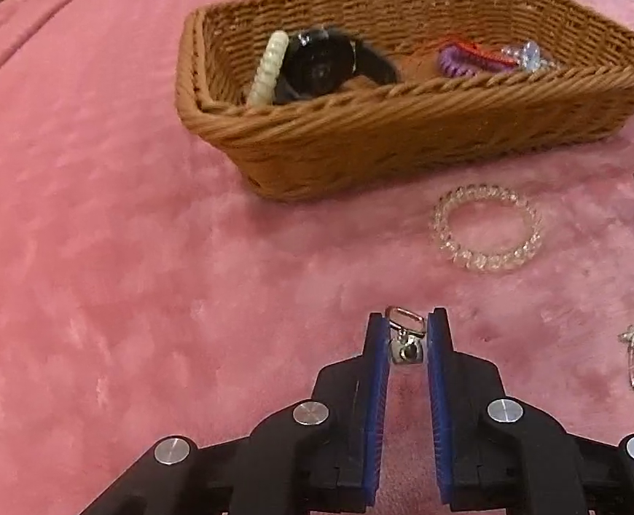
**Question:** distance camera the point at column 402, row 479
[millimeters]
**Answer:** Somewhere near 121 millimeters.

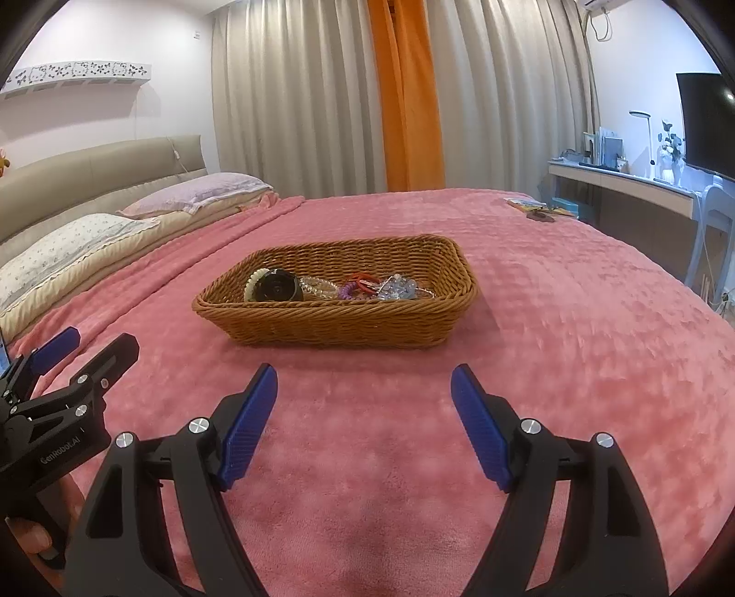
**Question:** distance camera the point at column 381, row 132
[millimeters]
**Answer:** Somewhere near 1749 millimeters.

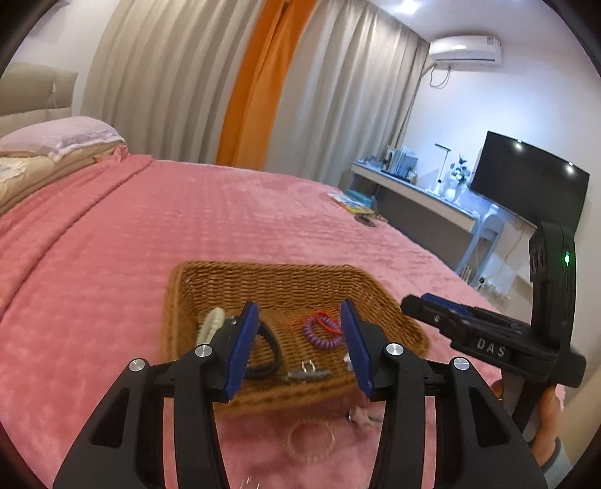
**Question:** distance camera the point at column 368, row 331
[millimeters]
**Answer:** Somewhere near 95 millimeters.

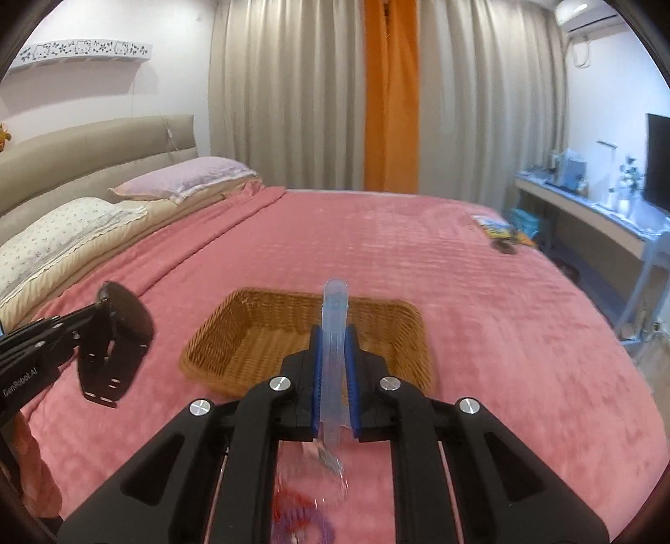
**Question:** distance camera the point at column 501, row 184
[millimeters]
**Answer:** Somewhere near 1661 millimeters.

